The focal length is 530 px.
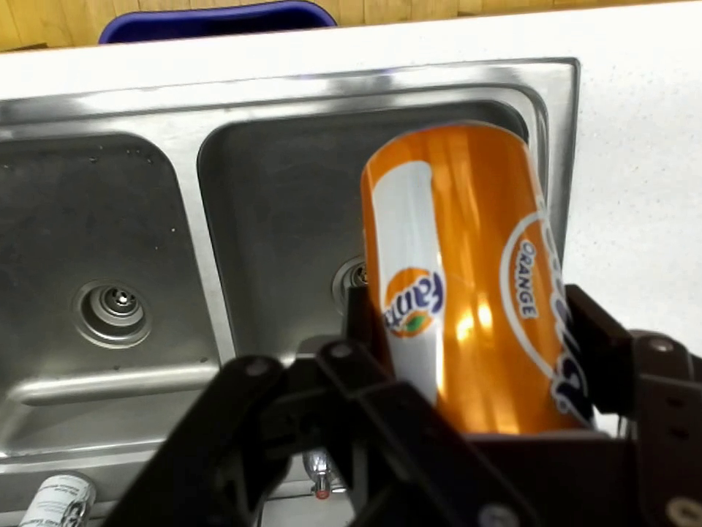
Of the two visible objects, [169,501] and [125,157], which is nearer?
[169,501]

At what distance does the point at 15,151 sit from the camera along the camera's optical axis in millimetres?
669

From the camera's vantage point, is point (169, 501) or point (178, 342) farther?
point (178, 342)

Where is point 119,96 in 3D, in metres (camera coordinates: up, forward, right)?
(0.164, 0.529, -0.227)

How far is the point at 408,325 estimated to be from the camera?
0.139m

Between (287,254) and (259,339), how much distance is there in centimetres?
13.8

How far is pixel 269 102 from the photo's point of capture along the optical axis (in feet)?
1.759

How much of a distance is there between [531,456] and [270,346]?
73.6 centimetres

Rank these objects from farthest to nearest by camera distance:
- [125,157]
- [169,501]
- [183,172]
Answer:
1. [125,157]
2. [183,172]
3. [169,501]

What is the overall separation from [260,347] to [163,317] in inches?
5.96

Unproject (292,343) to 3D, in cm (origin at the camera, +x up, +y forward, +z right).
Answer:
(-12.2, 81.7, -8.8)

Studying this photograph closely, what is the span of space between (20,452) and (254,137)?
21.29 inches

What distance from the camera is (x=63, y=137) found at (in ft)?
1.803

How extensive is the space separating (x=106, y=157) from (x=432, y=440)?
695mm

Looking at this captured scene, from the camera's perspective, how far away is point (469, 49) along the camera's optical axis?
1.712ft

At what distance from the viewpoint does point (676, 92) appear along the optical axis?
0.550 m

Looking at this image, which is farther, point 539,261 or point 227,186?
point 227,186

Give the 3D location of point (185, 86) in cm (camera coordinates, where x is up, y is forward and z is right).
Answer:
(17.4, 52.7, -16.2)

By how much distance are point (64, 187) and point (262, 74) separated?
0.342m

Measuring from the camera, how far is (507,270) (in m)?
0.135

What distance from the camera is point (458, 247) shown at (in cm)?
13.8

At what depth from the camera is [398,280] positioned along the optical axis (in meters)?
0.144

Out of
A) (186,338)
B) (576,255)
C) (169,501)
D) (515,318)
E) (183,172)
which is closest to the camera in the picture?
(169,501)
